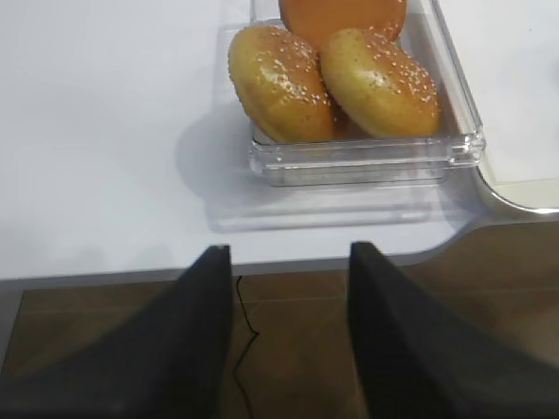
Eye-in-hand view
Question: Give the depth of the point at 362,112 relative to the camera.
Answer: 255 millimetres

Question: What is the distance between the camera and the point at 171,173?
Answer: 320 millimetres

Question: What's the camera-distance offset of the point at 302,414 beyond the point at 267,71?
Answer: 776 millimetres

